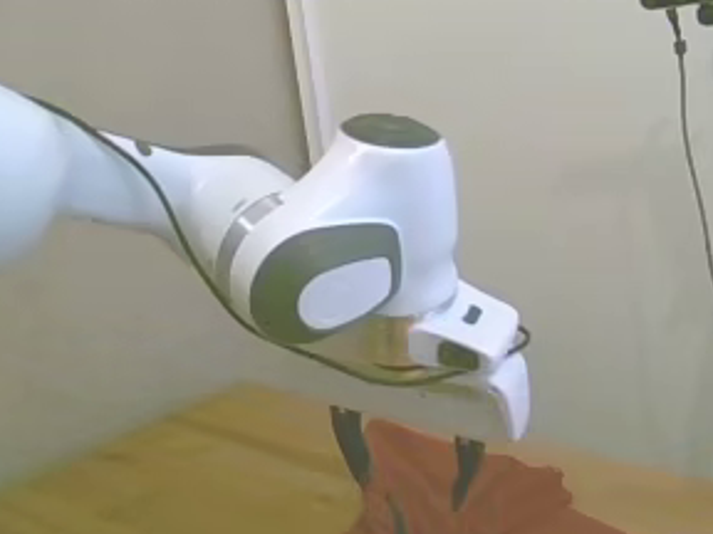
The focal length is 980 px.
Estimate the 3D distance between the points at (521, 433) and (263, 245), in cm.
25.8
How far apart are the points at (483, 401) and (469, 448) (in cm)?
6.0
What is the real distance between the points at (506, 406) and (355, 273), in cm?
17.5
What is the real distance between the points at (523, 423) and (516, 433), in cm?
1.0
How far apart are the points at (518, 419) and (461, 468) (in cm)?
8.8
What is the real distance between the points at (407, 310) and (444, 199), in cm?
8.5
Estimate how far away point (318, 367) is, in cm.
78.9
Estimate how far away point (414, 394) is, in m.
0.76
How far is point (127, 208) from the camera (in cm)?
65.7
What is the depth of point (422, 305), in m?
0.69
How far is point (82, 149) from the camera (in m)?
0.61
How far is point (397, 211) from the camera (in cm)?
64.7
